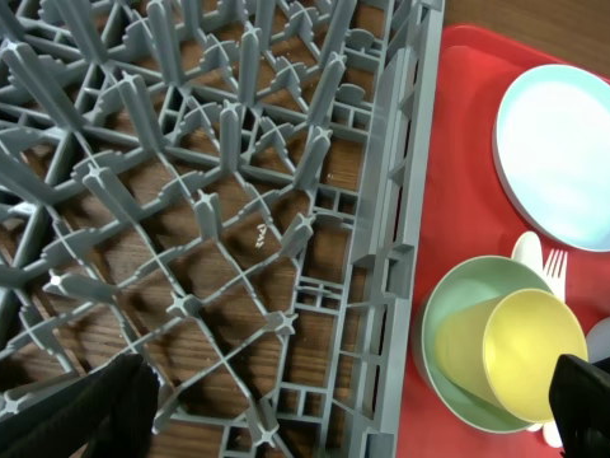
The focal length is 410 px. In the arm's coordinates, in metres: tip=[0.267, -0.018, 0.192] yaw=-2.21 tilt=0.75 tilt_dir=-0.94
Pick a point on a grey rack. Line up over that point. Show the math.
Grey rack: pixel (4, 108)
Where the gripper would land: (272, 349)
Error right in the picture: about -0.179 m
Error up in the picture: about 0.146 m
Picture right, in the arm's axes = (cos(yaw), sin(yaw)) = (cos(-2.21), sin(-2.21)) = (-0.597, -0.803)
Picture up, in the arm's axes = (-sin(yaw), cos(yaw)) = (0.803, -0.597)
Move = error right * picture right + error up * picture up = -0.179 * (-0.597, -0.803) + 0.146 * (0.803, -0.597) = (0.224, 0.057) m
Target = tip + move = (0.267, -0.018) + (0.224, 0.057) = (0.491, 0.039) m
Length of the move = sqrt(0.224^2 + 0.057^2) = 0.231 m
Lined up before the move (within 0.02 m)? 0.231 >= 0.02, so no
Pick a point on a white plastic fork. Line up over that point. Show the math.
White plastic fork: pixel (554, 269)
Where the gripper would land: (272, 349)
Error right in the picture: about 0.239 m
Error up in the picture: about 0.067 m
Picture right, in the arm's axes = (cos(yaw), sin(yaw)) = (cos(-2.21), sin(-2.21)) = (-0.597, -0.803)
Picture up, in the arm's axes = (-sin(yaw), cos(yaw)) = (0.803, -0.597)
Move = error right * picture right + error up * picture up = 0.239 * (-0.597, -0.803) + 0.067 * (0.803, -0.597) = (-0.089, -0.232) m
Target = tip + move = (0.267, -0.018) + (-0.089, -0.232) = (0.178, -0.250) m
Length of the move = sqrt((-0.089)^2 + (-0.232)^2) = 0.248 m
Lined up before the move (within 0.02 m)? 0.248 >= 0.02, so no
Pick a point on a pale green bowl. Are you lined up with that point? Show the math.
Pale green bowl: pixel (487, 277)
Where the gripper would land: (272, 349)
Error right in the picture: about 0.154 m
Error up in the picture: about 0.052 m
Picture right, in the arm's axes = (cos(yaw), sin(yaw)) = (cos(-2.21), sin(-2.21)) = (-0.597, -0.803)
Picture up, in the arm's axes = (-sin(yaw), cos(yaw)) = (0.803, -0.597)
Move = error right * picture right + error up * picture up = 0.154 * (-0.597, -0.803) + 0.052 * (0.803, -0.597) = (-0.050, -0.155) m
Target = tip + move = (0.267, -0.018) + (-0.050, -0.155) = (0.217, -0.173) m
Length of the move = sqrt((-0.050)^2 + (-0.155)^2) = 0.163 m
Lined up (within 0.02 m)? 0.163 >= 0.02, so no
